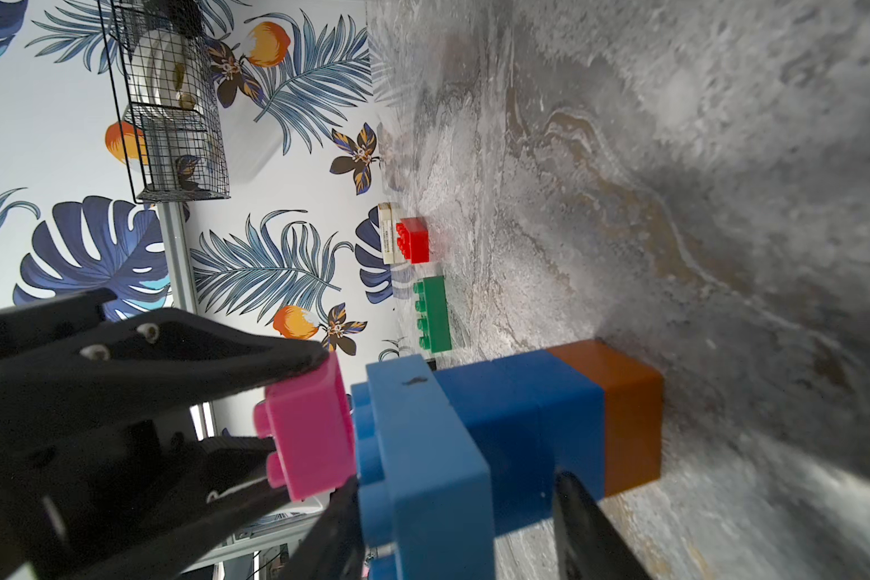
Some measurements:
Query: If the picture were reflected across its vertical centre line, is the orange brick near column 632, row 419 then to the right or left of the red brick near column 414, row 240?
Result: left
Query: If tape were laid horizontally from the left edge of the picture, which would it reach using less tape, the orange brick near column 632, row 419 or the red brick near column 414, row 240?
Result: the red brick
